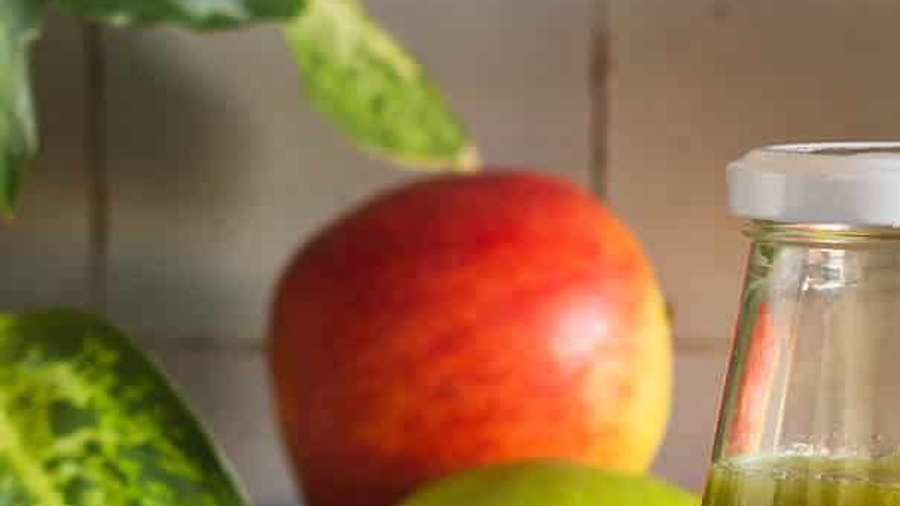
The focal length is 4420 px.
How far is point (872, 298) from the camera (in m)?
0.620
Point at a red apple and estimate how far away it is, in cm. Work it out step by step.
Location: (467, 341)
Opposite edges: (277, 389), (658, 293)
Apparent size = sqrt((658 - 277)^2 + (389 - 293)^2) = 393 px
True size: about 7.0 cm
Depth = focal length * true size / apparent size = 4420 * 7.0 / 393 = 78.7 cm
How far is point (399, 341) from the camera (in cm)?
78.1
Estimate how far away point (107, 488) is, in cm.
74.9
